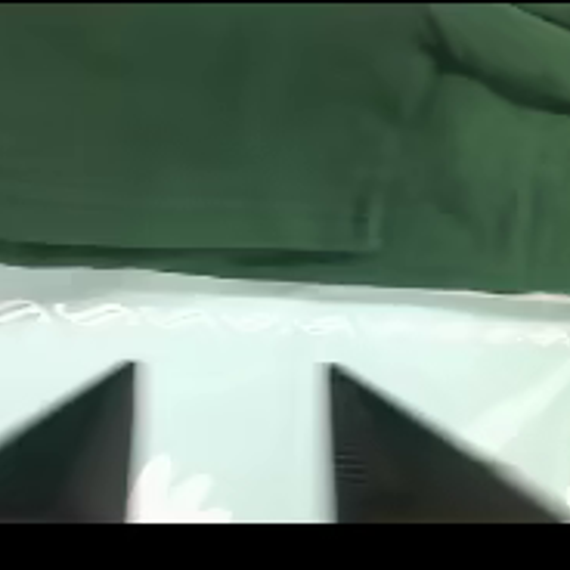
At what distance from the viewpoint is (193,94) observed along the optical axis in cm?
29.5

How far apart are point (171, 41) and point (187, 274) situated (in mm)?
92

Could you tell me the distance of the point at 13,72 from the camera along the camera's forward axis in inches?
10.31

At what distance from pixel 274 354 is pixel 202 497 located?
6.8 centimetres

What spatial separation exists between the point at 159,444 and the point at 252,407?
0.044 metres

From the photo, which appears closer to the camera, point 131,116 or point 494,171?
point 131,116

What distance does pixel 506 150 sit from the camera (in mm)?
375

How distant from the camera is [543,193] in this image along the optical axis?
388 mm

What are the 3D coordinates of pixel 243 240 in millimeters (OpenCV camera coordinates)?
(-18, -19, 312)

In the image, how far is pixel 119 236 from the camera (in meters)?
0.287

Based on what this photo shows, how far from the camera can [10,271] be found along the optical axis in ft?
0.888

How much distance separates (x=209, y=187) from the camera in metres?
0.303

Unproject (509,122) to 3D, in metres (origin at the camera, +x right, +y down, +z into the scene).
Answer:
(0.111, -0.081, 0.375)

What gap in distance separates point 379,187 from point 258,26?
0.090 metres

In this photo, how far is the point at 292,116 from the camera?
31.7 centimetres

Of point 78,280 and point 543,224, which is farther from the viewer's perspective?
point 543,224

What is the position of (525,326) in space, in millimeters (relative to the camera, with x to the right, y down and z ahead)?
(125, 22, 396)

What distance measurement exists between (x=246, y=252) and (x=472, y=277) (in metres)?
0.124

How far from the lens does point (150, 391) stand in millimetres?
302

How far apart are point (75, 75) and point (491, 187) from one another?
207 mm
